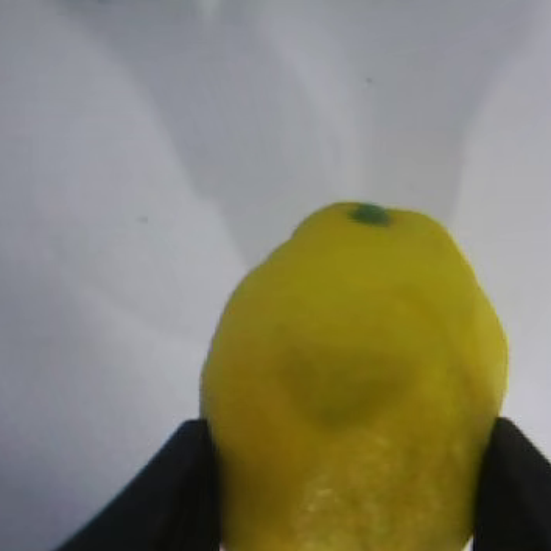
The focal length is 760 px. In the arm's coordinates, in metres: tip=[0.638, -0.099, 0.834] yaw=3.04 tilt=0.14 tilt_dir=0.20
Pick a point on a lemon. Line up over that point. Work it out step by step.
Lemon: pixel (350, 410)
Spot straight below the gripper: (343, 471)
Gap right in the picture ≈ 0.003 m
Gap up in the picture ≈ 0.020 m
Picture right, in the arm's axes = (cos(yaw), sin(yaw)) = (cos(3.04), sin(3.04)) = (-0.995, 0.101)
Picture up, in the arm's axes = (-sin(yaw), cos(yaw)) = (-0.101, -0.995)
Move = gap right × picture right + gap up × picture up = 0.003 × (-0.995, 0.101) + 0.020 × (-0.101, -0.995) = (-0.005, -0.020) m
Goal = tip + move = (0.638, -0.099) + (-0.005, -0.020) = (0.633, -0.119) m
Length of the move = √((-0.005)² + (-0.020)²) = 0.021 m
Lined up to begin with (within 0.02 m)? 0.021 ≥ 0.02, so no
